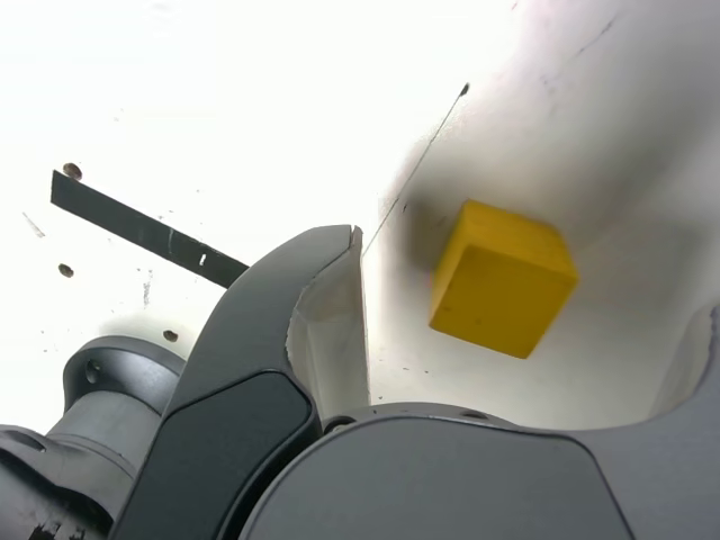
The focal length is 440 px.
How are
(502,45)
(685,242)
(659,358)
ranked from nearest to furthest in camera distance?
(502,45)
(685,242)
(659,358)

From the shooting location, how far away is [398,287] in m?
0.21

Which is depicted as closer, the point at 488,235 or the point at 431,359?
the point at 488,235

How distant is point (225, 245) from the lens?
214 mm

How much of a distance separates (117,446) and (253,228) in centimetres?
13.8

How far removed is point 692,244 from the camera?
0.17 meters

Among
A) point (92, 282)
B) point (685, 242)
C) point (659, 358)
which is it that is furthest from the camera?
point (92, 282)

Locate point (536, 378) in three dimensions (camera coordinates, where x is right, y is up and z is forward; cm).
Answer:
(9.1, -5.5, 22.1)

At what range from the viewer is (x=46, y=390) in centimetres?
30.5

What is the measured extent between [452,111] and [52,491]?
24.5 cm

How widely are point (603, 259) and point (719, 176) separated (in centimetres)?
4.8

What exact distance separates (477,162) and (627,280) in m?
0.08

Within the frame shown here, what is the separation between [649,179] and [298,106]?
136mm

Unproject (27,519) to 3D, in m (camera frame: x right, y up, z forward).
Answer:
(-0.146, -0.111, 0.194)

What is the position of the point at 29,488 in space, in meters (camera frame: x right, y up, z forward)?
(-0.150, -0.100, 0.199)

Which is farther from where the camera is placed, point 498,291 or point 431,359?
point 431,359

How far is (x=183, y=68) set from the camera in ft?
0.57

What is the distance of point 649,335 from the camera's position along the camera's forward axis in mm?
197

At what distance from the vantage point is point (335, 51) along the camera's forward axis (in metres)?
0.16

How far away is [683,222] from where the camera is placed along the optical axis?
0.554 ft

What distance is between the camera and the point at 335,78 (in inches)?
6.48

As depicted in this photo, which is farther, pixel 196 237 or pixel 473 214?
pixel 196 237

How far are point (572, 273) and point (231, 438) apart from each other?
0.12 meters
